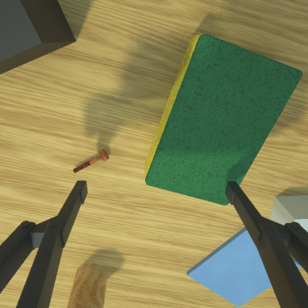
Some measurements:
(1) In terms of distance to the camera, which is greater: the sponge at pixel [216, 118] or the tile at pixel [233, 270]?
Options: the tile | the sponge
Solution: the tile
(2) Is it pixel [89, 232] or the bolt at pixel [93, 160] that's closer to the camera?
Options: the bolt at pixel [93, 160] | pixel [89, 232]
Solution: the bolt at pixel [93, 160]
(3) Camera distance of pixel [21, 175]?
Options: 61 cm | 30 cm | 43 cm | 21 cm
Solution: 21 cm
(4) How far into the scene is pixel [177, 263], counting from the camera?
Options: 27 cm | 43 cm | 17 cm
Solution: 27 cm
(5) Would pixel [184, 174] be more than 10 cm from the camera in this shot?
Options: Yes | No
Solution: Yes
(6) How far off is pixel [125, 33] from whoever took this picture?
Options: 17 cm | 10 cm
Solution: 17 cm
